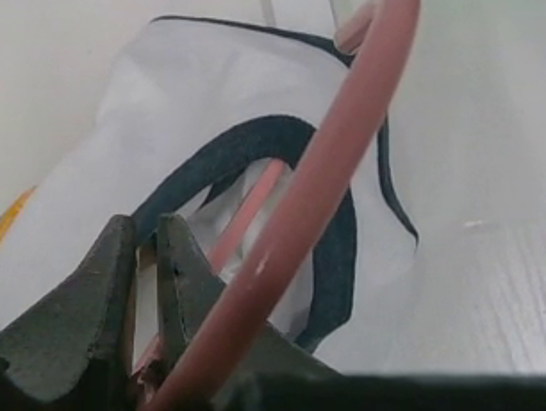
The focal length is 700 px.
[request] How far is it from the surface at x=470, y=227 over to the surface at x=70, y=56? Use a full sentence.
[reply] Measured in 3D, the distance from the surface at x=470, y=227 to the surface at x=70, y=56 is 23.0 centimeters.
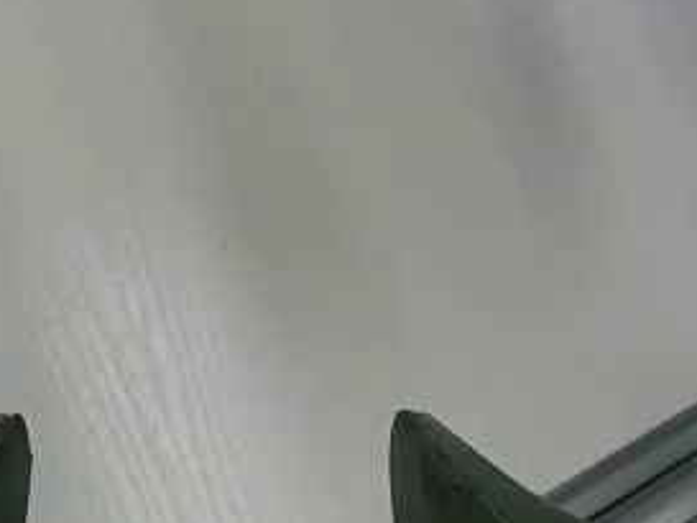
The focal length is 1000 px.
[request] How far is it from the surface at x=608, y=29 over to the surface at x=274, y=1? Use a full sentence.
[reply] Measured in 3D, the distance from the surface at x=608, y=29 to the surface at x=274, y=1 is 15.6 centimeters.
